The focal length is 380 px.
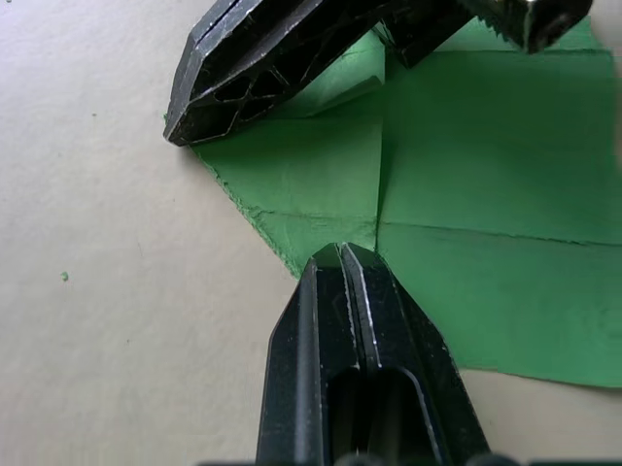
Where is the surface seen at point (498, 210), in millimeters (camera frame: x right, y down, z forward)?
(52, -6, 106)

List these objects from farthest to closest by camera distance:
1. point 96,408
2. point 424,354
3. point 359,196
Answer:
point 359,196 → point 96,408 → point 424,354

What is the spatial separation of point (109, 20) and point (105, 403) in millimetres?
133

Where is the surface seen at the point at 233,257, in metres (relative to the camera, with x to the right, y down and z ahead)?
(-0.021, 0.007, 0.103)

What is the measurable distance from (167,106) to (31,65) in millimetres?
53

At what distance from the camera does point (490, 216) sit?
106 mm

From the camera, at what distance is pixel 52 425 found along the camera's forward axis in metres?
0.085

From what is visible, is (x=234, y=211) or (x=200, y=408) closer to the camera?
(x=200, y=408)

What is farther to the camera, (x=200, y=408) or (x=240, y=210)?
(x=240, y=210)

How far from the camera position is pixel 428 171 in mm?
112

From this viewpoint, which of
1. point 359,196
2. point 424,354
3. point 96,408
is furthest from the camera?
point 359,196

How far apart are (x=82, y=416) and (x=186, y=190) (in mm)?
62

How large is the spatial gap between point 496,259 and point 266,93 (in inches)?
3.05

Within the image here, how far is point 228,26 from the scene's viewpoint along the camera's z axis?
0.094m

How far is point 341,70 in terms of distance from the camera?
0.122m

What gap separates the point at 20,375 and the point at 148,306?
32 millimetres

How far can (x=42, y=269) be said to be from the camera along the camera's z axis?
101mm

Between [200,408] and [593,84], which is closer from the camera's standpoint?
[200,408]

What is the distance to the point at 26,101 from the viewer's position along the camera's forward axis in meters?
0.125

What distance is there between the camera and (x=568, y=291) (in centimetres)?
9.6

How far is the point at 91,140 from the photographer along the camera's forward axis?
0.119m

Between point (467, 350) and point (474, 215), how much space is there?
0.122ft

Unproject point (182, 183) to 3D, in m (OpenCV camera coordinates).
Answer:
(-0.038, -0.014, 0.113)
